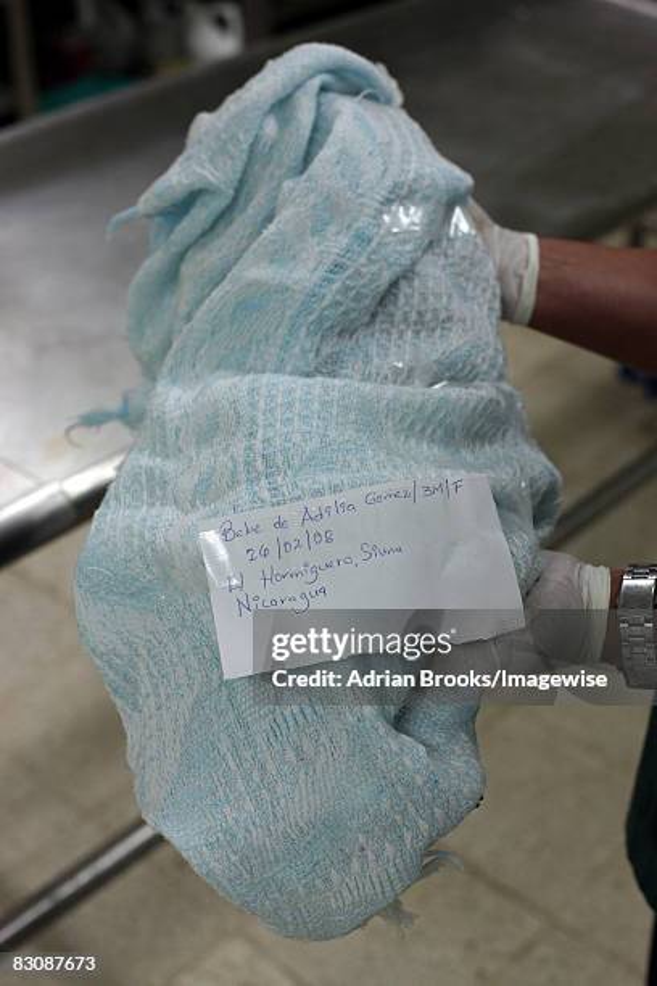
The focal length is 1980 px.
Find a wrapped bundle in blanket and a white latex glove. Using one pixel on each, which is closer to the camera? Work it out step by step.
Wrapped bundle in blanket: at (282, 413), depth ~ 110.5 cm
White latex glove: at (511, 265), depth ~ 134.9 cm
Compare the depths: 110.5 < 134.9
Closer to the camera: wrapped bundle in blanket
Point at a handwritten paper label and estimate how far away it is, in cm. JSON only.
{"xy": [361, 559], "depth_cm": 106.3}
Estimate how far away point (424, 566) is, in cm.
107.2
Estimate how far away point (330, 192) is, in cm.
120.1
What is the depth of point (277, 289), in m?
1.173
